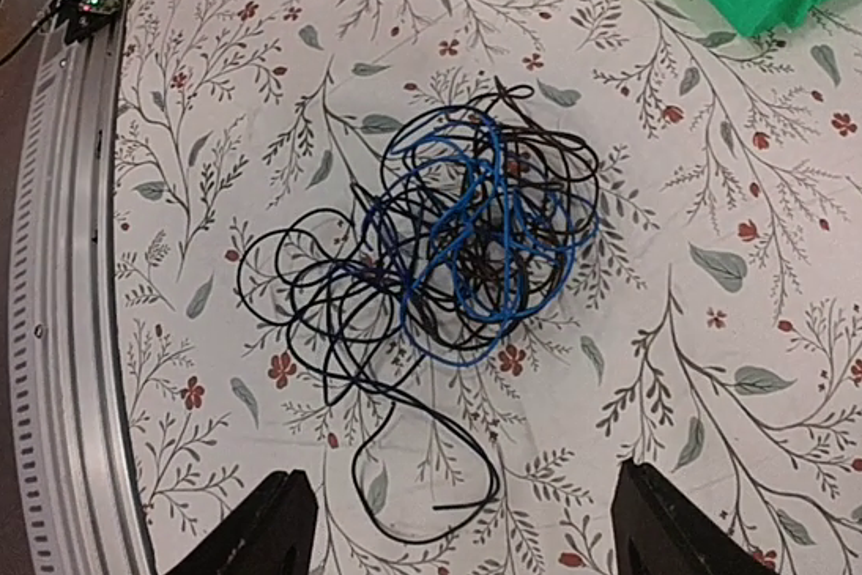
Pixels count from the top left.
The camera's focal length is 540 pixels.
Would shifting the gripper slightly rightward, as seen by the camera, bring it nearer to the metal rail seen at [89, 536]?
no
Which direction in the picture, right or left, would the metal rail seen at [89, 536] travel if it were pushed directly toward the gripper?
right
